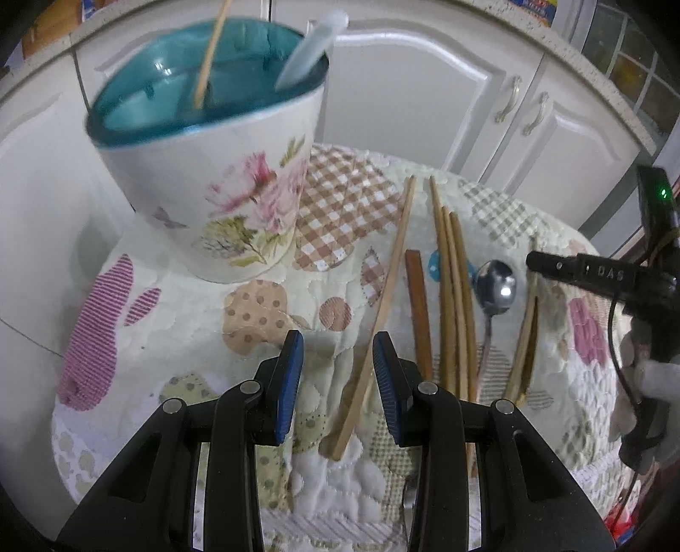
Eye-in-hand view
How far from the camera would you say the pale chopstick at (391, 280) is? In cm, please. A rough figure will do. Roughly 17cm
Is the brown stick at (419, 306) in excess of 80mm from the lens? Yep
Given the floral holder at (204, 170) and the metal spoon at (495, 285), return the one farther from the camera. The metal spoon
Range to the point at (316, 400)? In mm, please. Roughly 129mm
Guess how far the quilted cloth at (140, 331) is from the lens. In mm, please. Roughly 133mm
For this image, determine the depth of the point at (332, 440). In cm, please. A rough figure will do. Roughly 12cm
